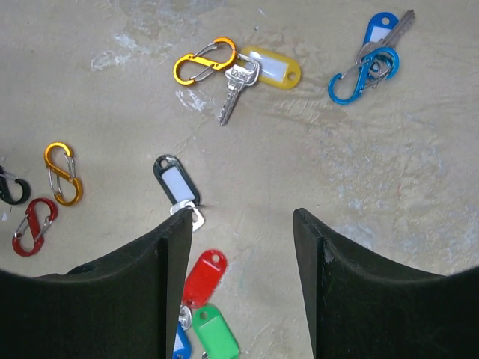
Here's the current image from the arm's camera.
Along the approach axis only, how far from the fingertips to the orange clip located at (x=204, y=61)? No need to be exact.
~5in
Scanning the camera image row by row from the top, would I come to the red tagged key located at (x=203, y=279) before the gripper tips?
no
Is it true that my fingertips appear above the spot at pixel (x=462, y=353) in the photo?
yes
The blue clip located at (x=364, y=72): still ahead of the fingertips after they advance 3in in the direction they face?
yes
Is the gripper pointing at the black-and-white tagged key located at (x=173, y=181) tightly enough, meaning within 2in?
no
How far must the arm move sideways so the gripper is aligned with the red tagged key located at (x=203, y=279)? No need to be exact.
1in to the left
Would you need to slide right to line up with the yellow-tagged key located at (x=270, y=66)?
yes
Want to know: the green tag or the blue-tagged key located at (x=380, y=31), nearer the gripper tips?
the green tag
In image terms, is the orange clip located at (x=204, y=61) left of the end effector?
yes
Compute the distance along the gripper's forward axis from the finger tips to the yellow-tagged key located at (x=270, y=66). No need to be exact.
~5in
